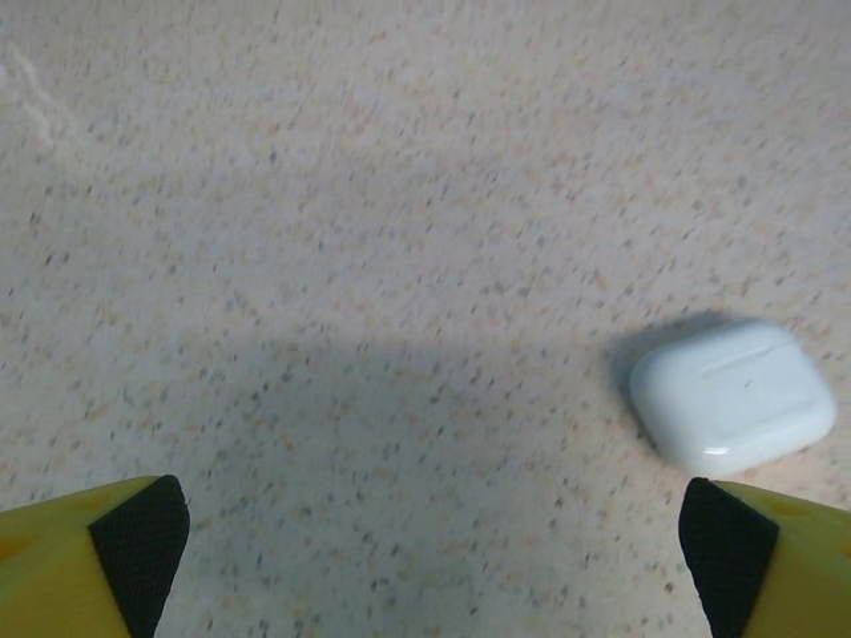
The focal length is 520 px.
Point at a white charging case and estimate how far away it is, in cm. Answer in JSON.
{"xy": [731, 398], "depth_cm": 16.0}
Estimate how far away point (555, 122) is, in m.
0.247
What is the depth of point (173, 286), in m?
0.204
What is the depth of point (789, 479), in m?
0.167
